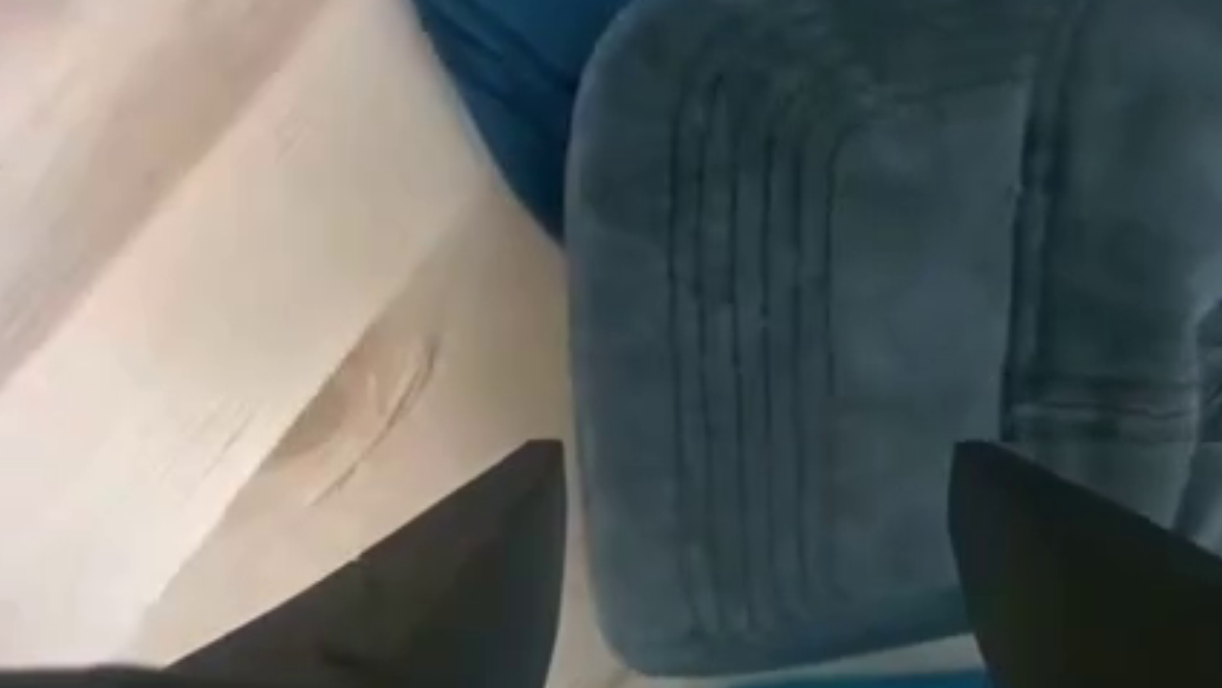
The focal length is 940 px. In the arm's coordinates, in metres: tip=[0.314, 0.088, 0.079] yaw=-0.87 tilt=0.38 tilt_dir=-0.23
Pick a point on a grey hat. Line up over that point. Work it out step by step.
Grey hat: pixel (972, 137)
Spot straight below the gripper: (678, 415)
Gap right in the picture ≈ 0.042 m
Gap up in the picture ≈ 0.042 m
Picture right, in the arm's axes = (cos(yaw), sin(yaw)) = (cos(-0.87), sin(-0.87)) = (0.645, -0.764)
Picture up, in the arm's axes = (-sin(yaw), cos(yaw)) = (0.764, 0.645)
Move = gap right × picture right + gap up × picture up = 0.042 × (0.645, -0.764) + 0.042 × (0.764, 0.645) = (0.059, -0.005) m
New position = tip + move = (0.314, 0.088) + (0.059, -0.005) = (0.373, 0.083) m
Length of the move = √(0.059² + (-0.005)²) = 0.059 m
Already lined up (within 0.02 m)? 0.059 ≥ 0.02, so no
